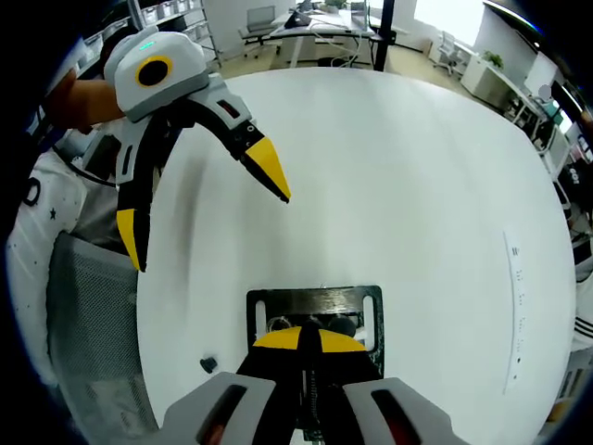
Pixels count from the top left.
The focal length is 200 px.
I need the actual distance from the point at (408, 283) to the point at (341, 221), not the on-screen one. Give it in cm.
Answer:
10.6
I need the actual distance from the point at (367, 90) to the point at (208, 283), not the on-screen one. Give it in cm.
Answer:
45.5
I need the actual distance from the point at (296, 305) to the point at (392, 375), not the on-screen one. Give it in cm.
Answer:
14.2
I'd like the distance from the camera to the point at (367, 90). Give it in cm.
Answer:
32.3
What's the depth to the point at (341, 221)? Give it in cm.
Answer:
22.3
Distance of the point at (408, 283) from camera < 10 centimeters? (yes/no)
Answer:
no
The point at (208, 283) closer than the point at (296, 305)? (yes/no)
Answer:
no
